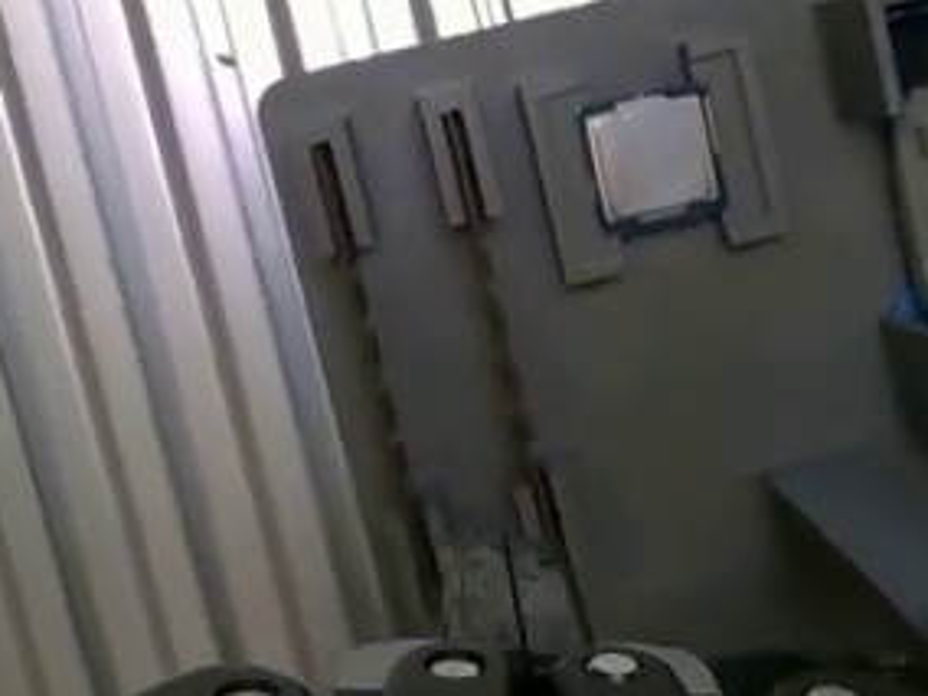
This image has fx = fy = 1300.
Operator: Sweeping sideways from the photo's centre, which direction gets you to the square silver processor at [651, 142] before you hit the edge, right or left?
a. left b. right
Robot: b
Operator: Drag the square silver processor horizontally toward the nearest side edge of the frame. Which of its sides is at the back, left or right?
a. right b. left
Robot: b
